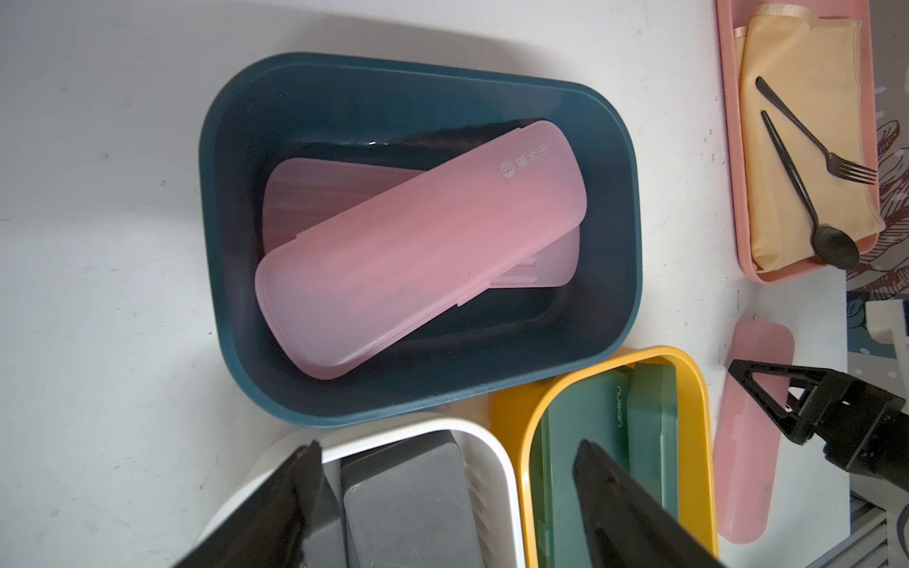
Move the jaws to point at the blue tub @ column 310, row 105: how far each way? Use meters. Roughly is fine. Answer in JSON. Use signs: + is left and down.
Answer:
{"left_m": 0.07, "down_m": -0.09}
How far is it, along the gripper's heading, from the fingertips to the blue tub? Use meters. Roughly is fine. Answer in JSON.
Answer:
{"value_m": 0.13}
